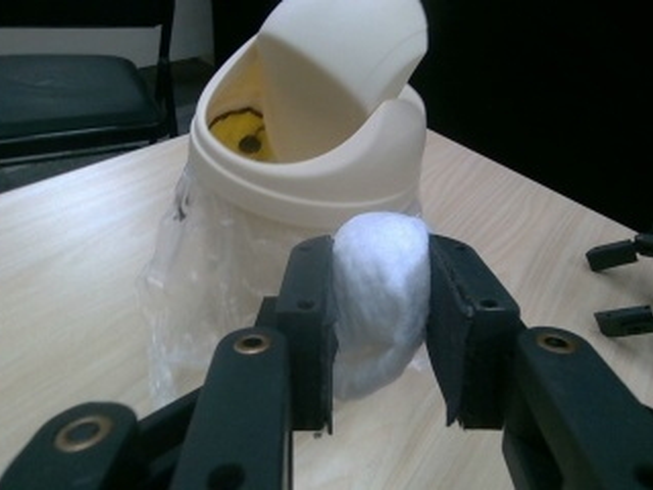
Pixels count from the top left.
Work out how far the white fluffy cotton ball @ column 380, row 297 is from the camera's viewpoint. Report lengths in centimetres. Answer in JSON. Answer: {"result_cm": 9}
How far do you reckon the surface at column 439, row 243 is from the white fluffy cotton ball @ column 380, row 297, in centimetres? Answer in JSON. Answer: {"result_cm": 2}
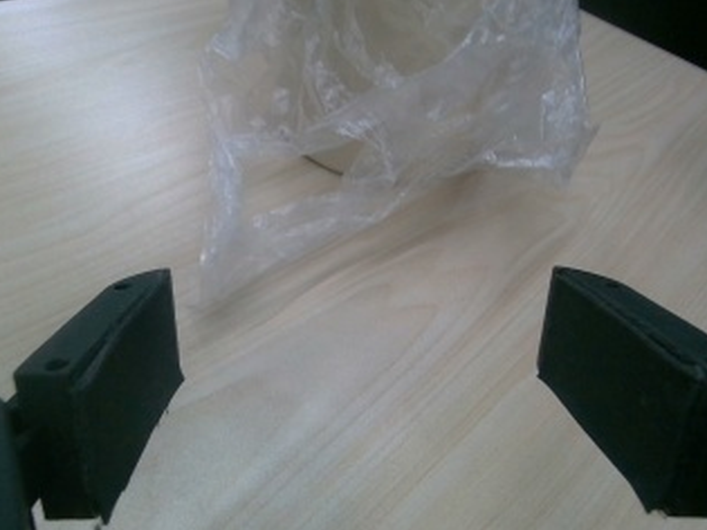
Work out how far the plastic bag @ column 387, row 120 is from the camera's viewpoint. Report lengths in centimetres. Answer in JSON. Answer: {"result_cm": 20}
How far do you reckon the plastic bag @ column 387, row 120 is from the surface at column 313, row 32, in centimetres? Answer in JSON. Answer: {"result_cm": 5}
